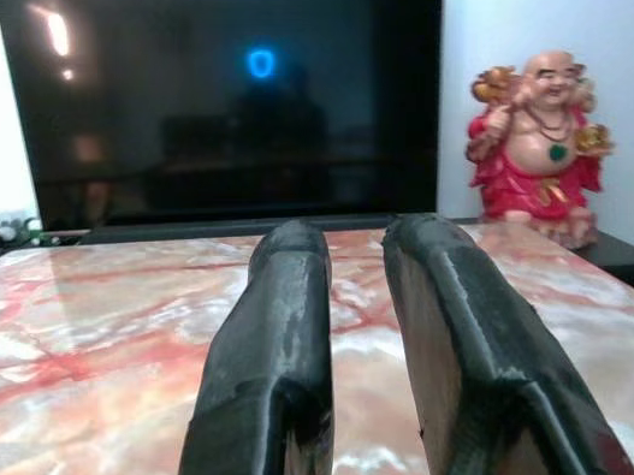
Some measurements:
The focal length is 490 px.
How far from the camera would you say the spot at pixel (201, 249) is?
[1] 781 mm [2] 304 mm [3] 487 mm [4] 190 mm
Answer:
1
Which is nearer to us in this shot, the spot at pixel (550, 160) or the spot at pixel (155, 256)?
[1] the spot at pixel (155, 256) [2] the spot at pixel (550, 160)
Answer:
1
distance camera the spot at pixel (486, 146)
[1] 1129 mm [2] 650 mm [3] 374 mm [4] 1962 mm
Answer:
1
What is the distance between the camera and the spot at pixel (94, 360)?
[1] 442 mm [2] 820 mm
Answer:
1
